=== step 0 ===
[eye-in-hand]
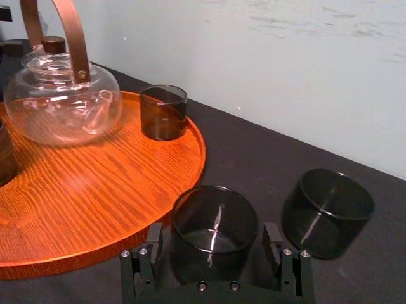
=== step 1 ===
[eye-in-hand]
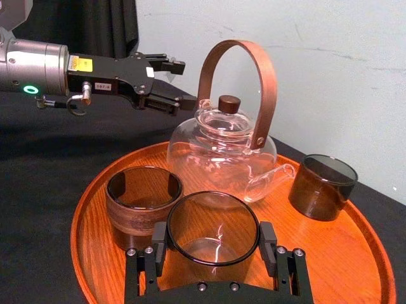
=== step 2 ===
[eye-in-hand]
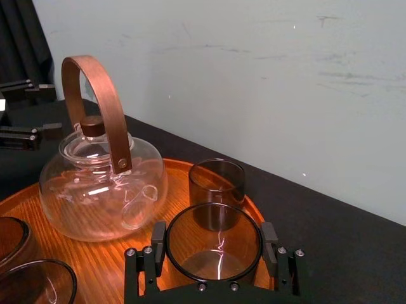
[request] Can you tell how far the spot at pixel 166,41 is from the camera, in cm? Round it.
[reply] 48
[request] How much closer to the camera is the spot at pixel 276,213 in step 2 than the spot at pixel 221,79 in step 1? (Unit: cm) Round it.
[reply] 31
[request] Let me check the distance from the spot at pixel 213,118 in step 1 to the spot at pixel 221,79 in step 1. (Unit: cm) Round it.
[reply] 37
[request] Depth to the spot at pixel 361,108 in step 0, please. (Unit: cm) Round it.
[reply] 35
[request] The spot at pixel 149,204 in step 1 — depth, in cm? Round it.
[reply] 29
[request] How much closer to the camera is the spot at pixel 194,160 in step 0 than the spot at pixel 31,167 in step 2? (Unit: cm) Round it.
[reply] 10
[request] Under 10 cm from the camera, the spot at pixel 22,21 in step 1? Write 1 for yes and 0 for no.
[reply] 0
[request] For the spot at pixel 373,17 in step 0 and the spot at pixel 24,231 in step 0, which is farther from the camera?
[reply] spot at pixel 373,17 in step 0
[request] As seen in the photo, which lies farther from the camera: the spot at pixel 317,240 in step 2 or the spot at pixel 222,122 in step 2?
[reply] spot at pixel 222,122 in step 2
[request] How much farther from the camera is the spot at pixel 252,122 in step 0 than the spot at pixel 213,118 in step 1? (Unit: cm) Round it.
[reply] 16
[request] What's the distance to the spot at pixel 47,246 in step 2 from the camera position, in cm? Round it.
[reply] 27
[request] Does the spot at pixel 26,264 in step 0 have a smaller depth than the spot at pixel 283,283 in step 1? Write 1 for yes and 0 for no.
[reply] 0
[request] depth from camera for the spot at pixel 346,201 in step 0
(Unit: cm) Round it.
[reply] 25
